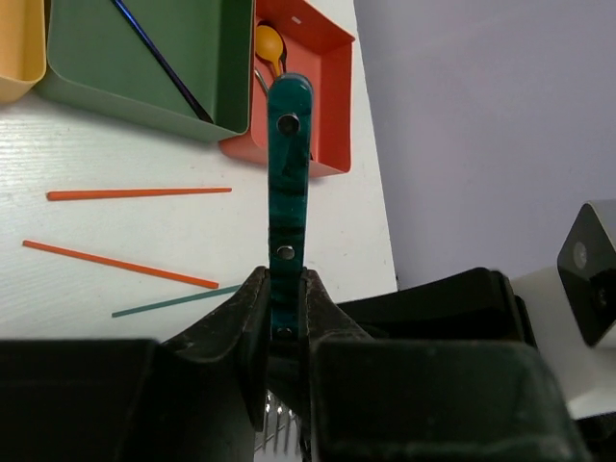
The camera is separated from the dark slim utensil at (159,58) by 37.7 centimeters.
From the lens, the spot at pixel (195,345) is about 7.4 centimeters away.
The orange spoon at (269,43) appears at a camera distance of 47.4 centimeters.
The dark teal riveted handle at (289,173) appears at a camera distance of 11.9 centimeters.
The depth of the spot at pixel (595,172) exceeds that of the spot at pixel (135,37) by 18.8 centimeters.
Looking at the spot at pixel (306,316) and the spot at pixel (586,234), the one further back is the spot at pixel (586,234).
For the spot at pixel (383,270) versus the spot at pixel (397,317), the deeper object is the spot at pixel (383,270).
